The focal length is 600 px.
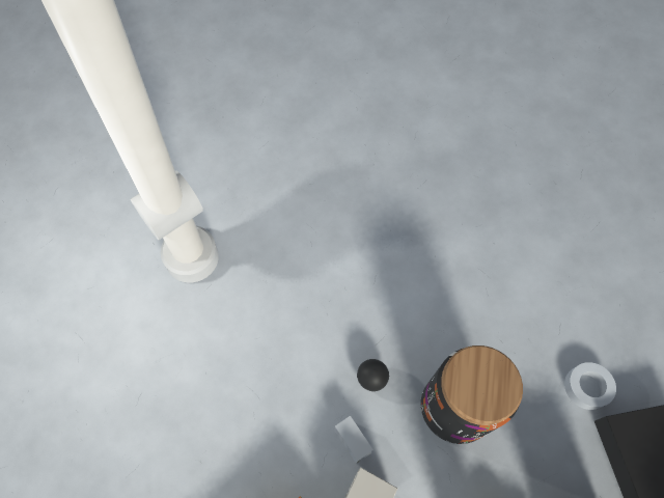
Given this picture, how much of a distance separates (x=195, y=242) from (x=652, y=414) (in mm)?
583

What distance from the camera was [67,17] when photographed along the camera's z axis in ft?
1.248

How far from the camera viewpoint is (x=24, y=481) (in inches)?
27.89

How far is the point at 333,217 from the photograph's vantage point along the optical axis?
0.869 metres

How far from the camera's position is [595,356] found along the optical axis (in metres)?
0.791

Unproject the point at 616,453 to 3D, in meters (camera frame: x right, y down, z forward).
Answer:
(0.326, 0.236, 0.716)

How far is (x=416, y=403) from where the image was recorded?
760 mm

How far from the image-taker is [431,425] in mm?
729

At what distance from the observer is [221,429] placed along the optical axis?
741mm

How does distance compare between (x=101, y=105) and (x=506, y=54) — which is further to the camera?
(x=506, y=54)

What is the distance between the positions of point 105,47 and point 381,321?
509 millimetres

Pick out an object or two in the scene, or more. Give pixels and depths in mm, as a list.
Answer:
- jar (471,394): 627 mm
- ball (372,375): 734 mm
- block (353,439): 708 mm

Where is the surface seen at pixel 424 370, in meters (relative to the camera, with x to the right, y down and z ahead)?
(0.118, 0.155, 0.778)

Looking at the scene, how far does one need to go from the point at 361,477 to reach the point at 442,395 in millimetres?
127

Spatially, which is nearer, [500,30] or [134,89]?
[134,89]

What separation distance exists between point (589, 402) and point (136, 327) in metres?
0.579

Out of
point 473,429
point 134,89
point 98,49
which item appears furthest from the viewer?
point 473,429

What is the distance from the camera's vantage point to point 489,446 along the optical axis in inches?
29.15
